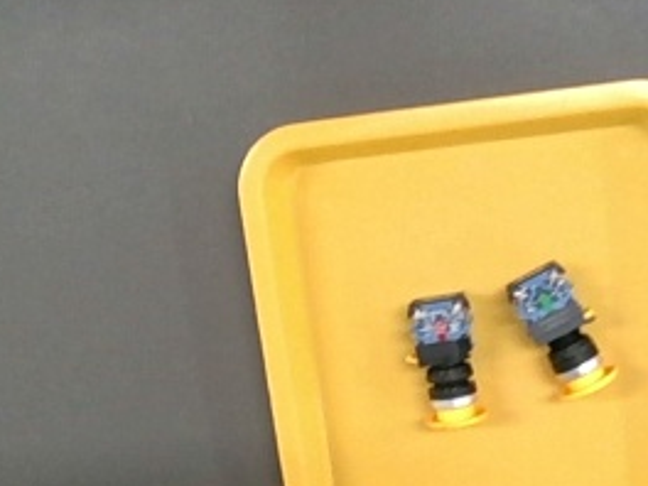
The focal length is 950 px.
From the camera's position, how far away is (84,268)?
2.042 feet

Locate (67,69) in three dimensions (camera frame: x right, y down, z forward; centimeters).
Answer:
(-15.7, -10.4, 61.2)

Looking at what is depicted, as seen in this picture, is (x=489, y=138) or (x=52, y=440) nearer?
(x=489, y=138)

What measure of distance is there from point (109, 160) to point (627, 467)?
0.378 m

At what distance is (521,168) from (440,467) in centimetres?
19.4

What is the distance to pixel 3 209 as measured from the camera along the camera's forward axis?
62.7 centimetres

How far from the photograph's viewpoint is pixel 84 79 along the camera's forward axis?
0.611 meters

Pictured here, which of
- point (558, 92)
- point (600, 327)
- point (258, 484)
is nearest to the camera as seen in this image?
point (558, 92)

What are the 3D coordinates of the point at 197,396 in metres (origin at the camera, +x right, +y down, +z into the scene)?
(-0.082, 0.101, 0.619)

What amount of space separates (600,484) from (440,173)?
220 mm

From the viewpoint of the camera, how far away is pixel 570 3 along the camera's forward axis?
560 millimetres

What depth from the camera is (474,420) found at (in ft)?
1.850

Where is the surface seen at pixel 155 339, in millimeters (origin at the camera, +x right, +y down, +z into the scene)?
(-108, 64, 619)

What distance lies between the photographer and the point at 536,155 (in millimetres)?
568

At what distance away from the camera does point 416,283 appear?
586mm

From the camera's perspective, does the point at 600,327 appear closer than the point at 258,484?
Yes

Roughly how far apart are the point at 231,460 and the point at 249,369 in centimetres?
6.3

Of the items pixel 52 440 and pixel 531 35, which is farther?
pixel 52 440

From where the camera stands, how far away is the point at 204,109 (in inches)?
23.62

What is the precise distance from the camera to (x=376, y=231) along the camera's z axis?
58.7 cm

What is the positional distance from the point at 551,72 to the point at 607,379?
183mm

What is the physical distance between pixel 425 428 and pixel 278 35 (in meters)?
0.257

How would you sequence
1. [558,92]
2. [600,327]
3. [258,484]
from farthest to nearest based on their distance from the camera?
[258,484], [600,327], [558,92]
